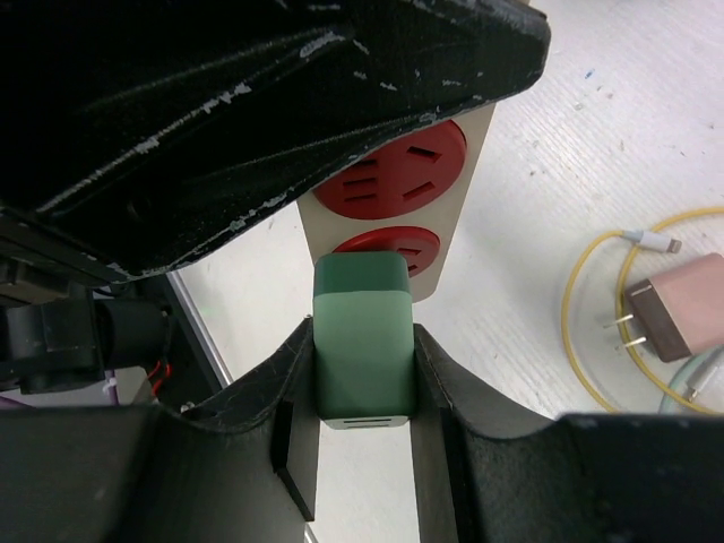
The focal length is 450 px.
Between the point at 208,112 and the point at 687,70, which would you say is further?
the point at 687,70

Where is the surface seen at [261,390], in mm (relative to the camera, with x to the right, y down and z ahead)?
(-20, 21, 83)

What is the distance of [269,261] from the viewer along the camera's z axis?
371 millimetres

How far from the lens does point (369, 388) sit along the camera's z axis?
0.357 feet

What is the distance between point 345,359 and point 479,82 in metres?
0.067

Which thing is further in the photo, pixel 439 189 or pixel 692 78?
pixel 692 78

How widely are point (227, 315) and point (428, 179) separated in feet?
1.070

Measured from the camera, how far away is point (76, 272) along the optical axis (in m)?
0.070

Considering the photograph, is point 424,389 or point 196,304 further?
point 196,304

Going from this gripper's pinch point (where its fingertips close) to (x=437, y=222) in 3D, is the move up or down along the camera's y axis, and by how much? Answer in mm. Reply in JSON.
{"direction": "up", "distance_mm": 34}

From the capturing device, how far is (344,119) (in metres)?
0.071

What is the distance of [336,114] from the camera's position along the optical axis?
0.229 feet

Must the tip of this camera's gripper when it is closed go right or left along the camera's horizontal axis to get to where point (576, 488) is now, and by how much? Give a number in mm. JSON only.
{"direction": "right", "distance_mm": 16}

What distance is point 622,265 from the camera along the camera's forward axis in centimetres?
24.4

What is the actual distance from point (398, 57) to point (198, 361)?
38.4cm

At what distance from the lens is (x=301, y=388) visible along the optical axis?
8.8cm

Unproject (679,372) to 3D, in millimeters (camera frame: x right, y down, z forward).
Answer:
(161, 49, 229)

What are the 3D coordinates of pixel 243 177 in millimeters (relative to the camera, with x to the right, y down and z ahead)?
(-22, -17, 75)

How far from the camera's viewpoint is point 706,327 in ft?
0.665

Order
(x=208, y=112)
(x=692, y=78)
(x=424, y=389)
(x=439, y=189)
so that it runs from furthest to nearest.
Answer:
(x=692, y=78) > (x=439, y=189) > (x=424, y=389) > (x=208, y=112)

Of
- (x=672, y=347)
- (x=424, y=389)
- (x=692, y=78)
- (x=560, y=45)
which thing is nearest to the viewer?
(x=424, y=389)

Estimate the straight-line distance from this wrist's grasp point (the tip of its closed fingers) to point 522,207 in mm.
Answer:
166

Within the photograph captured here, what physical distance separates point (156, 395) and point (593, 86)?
0.437 meters

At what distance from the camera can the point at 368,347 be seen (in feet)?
0.376

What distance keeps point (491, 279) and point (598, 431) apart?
25.4cm

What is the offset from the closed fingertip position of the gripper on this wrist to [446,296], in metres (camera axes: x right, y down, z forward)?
(0.051, -0.006, 0.145)
